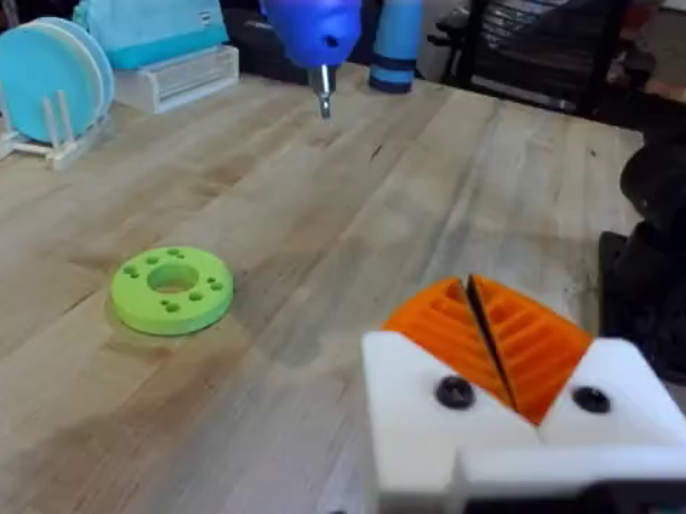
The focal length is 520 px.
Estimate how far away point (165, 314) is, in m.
0.367
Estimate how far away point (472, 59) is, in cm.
167.9
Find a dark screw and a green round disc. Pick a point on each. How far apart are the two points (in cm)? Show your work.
Dark screw: pixel (453, 390), depth ≈ 11.9 cm
Green round disc: pixel (173, 283), depth ≈ 41.3 cm
Offset in the image plane ≈ 16.1 cm
Depth offset = 41.3 - 11.9 = 29.4 cm
Straight-line distance = sqrt(offset in the image plane^2 + depth offset^2) = sqrt(16.1^2 + 29.4^2) = 33.5 cm
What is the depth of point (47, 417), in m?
0.313
